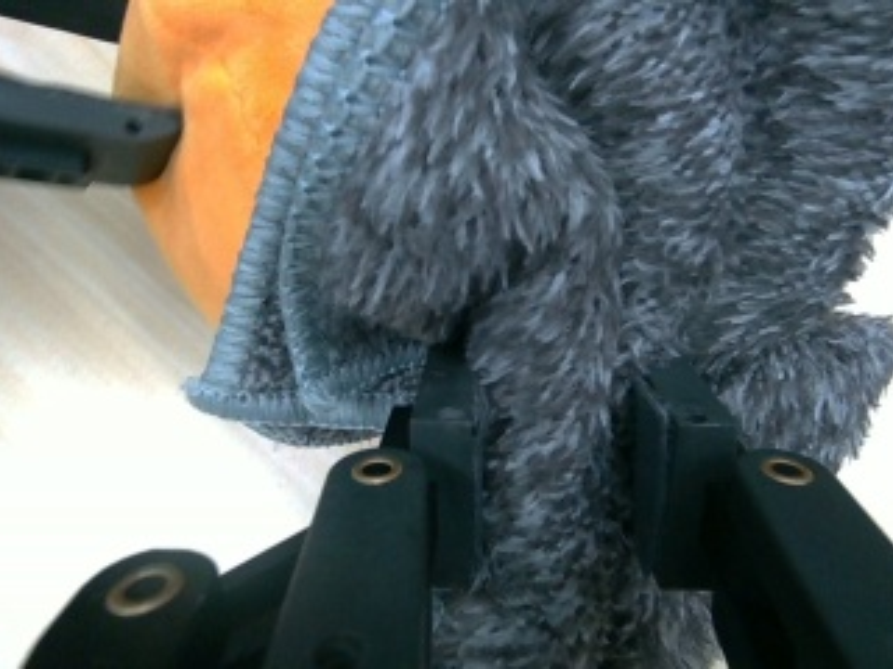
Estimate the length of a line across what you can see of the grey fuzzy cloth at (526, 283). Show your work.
Real span ≈ 9.5 cm
Endpoints: (257, 212), (888, 379)
Span in the image = √((888 − 257)² + (379 − 212)²) = 653 px
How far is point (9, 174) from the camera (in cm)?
11.9
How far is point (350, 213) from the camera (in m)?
0.075
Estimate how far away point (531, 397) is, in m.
0.081
